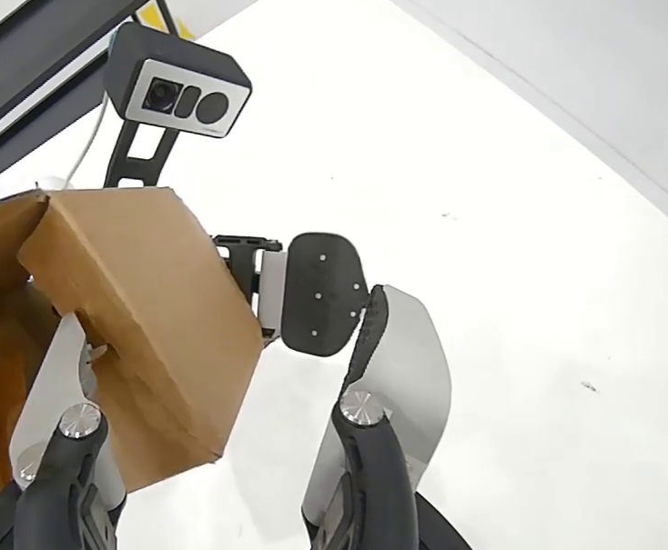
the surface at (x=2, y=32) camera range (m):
1.068
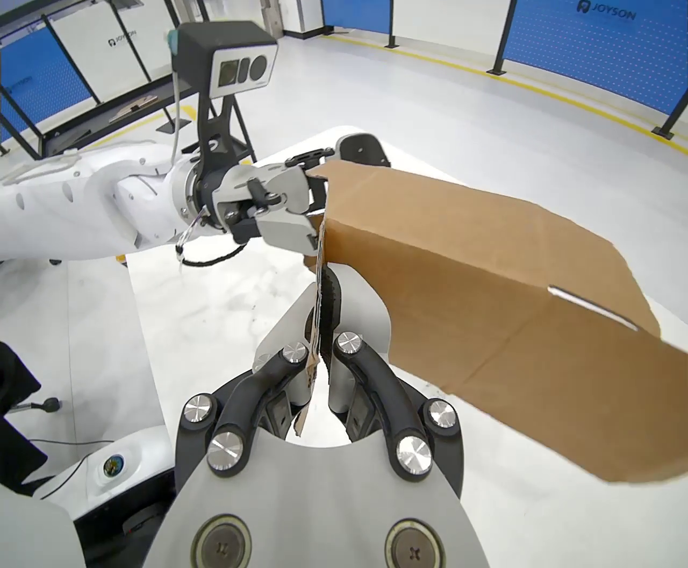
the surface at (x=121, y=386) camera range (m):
0.917
